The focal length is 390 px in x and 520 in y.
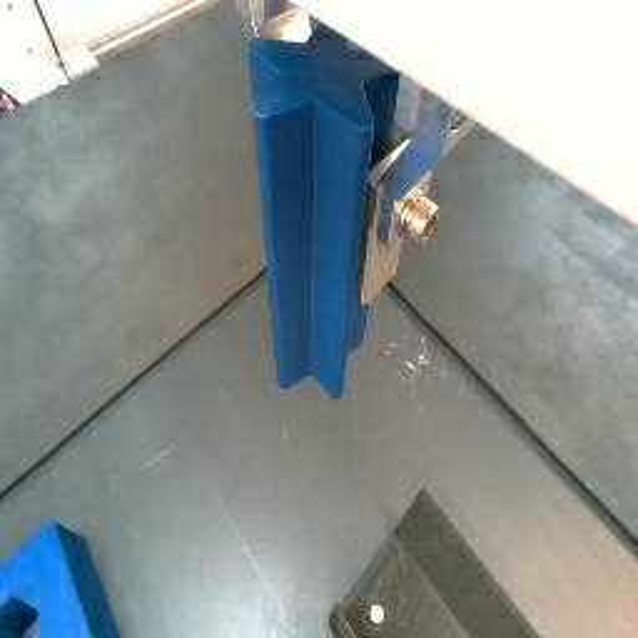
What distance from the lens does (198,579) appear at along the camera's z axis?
32.2 centimetres

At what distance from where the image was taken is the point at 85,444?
37.2 cm

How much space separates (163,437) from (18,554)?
0.407ft

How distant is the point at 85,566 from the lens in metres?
0.308

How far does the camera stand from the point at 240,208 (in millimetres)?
434

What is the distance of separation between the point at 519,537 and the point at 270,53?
1.157ft

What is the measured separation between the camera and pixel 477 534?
334 mm

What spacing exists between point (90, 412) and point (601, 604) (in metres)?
0.464

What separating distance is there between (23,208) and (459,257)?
41.0 cm

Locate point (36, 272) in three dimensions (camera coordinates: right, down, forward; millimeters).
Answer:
(-246, -33, 345)

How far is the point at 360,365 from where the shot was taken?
0.407m

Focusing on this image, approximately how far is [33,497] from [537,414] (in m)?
0.466

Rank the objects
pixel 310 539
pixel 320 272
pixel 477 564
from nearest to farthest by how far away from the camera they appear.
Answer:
pixel 320 272 < pixel 477 564 < pixel 310 539

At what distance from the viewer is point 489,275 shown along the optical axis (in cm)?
38.6

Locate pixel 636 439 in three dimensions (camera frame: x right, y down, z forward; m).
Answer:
(0.272, 0.074, 0.323)

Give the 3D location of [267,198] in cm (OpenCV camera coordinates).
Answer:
(-1.2, -2.6, 10.9)

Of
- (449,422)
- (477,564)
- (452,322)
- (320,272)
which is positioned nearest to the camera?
(320,272)

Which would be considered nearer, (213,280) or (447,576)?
(447,576)

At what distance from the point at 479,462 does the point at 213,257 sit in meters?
0.309

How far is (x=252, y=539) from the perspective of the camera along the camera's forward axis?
1.100ft

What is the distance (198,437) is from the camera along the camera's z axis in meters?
0.374

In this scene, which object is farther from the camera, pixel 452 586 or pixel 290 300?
pixel 452 586
